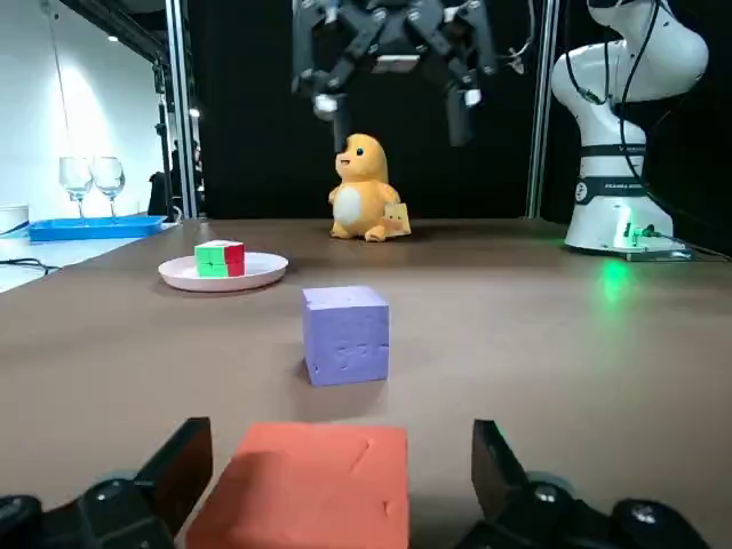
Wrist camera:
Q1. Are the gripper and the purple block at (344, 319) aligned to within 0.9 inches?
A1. Yes

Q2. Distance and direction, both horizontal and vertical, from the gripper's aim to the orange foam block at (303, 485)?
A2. 0.5 inches to the left / 0.5 inches down

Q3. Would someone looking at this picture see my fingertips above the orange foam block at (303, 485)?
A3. Yes

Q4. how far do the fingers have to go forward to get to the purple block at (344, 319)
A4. About 6.7 inches

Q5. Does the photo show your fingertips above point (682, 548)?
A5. Yes

